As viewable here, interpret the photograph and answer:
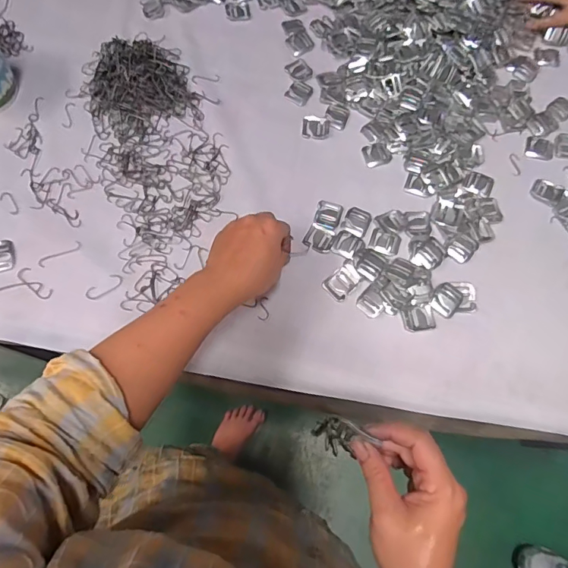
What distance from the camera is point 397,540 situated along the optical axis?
301 mm

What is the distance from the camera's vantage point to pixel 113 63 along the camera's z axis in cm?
55.1

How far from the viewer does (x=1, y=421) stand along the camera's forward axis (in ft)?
0.967

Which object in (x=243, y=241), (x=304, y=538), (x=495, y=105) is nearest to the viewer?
(x=304, y=538)

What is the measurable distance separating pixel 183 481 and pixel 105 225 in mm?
298

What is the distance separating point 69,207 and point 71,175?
4.6 cm

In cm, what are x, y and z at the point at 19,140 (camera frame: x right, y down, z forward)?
(-33.1, -17.9, 55.0)

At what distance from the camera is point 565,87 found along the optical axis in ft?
1.970

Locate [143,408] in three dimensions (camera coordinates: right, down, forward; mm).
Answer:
(-112, 100, 356)

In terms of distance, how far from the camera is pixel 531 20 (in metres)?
0.624

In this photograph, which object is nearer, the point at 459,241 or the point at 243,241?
the point at 243,241

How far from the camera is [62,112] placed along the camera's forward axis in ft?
1.863

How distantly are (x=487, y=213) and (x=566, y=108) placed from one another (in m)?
0.207

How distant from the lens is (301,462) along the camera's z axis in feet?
3.818

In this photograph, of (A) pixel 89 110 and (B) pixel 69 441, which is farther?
(A) pixel 89 110

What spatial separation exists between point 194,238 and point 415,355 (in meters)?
0.284

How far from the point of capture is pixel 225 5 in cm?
63.2

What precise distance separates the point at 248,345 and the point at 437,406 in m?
0.209

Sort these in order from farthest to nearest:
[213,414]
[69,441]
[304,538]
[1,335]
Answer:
1. [213,414]
2. [1,335]
3. [304,538]
4. [69,441]

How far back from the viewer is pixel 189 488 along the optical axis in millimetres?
445

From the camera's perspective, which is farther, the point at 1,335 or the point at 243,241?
the point at 1,335

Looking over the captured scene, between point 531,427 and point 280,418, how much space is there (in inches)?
32.41

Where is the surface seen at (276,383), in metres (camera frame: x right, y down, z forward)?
(-0.009, 0.109, 0.490)
